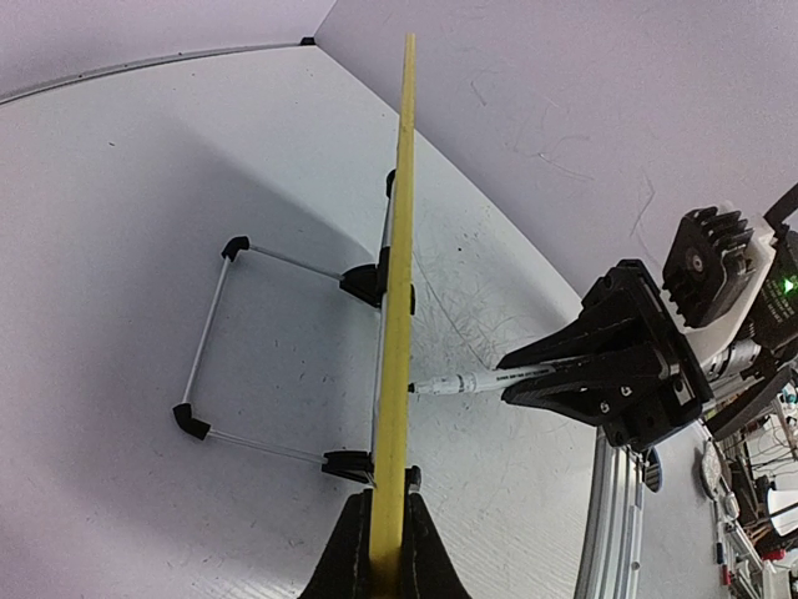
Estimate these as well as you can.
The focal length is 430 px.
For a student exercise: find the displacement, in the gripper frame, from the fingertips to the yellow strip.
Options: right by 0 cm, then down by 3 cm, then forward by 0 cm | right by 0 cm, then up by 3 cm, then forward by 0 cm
right by 0 cm, then up by 3 cm, then forward by 0 cm
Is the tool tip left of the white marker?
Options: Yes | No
Yes
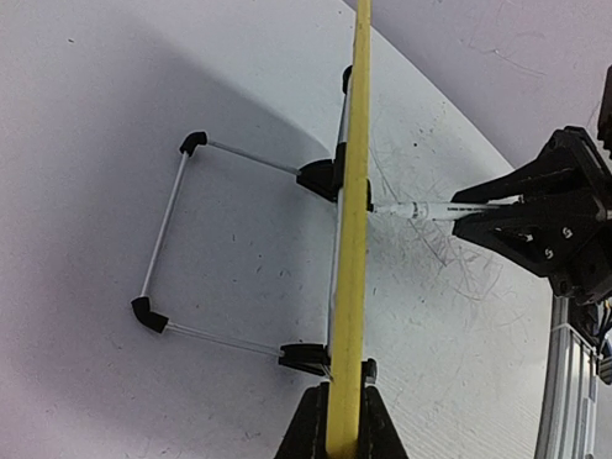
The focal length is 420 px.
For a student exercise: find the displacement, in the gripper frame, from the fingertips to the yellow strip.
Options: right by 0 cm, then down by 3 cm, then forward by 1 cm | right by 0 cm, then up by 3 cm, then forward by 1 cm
right by 0 cm, then up by 3 cm, then forward by 1 cm
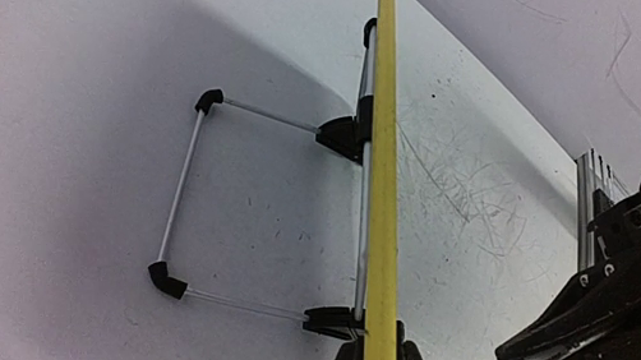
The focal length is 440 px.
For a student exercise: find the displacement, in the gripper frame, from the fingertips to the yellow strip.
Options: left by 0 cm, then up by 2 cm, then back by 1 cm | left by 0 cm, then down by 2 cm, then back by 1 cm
left by 0 cm, then up by 2 cm, then back by 1 cm
